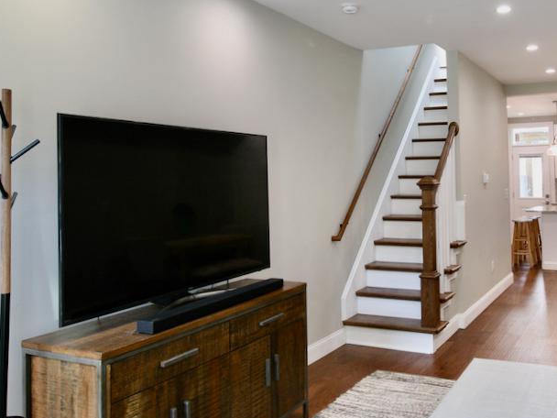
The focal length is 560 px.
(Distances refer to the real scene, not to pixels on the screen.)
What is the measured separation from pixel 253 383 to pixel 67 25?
193 cm

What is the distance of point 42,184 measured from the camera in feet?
8.61

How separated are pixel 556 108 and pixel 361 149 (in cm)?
642

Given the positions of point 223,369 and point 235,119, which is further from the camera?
point 235,119

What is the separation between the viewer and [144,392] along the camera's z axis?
7.87ft

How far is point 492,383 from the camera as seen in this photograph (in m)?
2.32

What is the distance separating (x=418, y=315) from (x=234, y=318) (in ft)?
8.13

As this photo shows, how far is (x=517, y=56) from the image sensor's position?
5.29 metres

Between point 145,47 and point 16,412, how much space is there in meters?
1.78

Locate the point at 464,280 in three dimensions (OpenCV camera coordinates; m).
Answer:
(1.82, 0.69, 5.29)

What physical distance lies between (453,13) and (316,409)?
9.55ft

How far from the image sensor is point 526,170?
11.0m

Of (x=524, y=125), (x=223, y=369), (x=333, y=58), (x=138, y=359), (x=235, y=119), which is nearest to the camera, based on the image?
(x=138, y=359)

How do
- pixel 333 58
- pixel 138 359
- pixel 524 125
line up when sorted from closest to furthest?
1. pixel 138 359
2. pixel 333 58
3. pixel 524 125

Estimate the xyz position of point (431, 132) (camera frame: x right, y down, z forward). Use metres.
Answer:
(1.80, -0.89, 6.32)

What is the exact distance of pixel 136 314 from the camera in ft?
9.42

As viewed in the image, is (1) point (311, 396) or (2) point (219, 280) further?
(1) point (311, 396)

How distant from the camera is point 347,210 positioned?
4943mm

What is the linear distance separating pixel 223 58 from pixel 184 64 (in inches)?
14.4

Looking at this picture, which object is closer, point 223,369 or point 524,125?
point 223,369

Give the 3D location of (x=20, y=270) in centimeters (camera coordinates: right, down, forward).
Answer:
(-103, 24, 257)

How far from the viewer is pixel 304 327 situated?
11.3 ft

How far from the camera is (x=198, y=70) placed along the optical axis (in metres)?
3.40
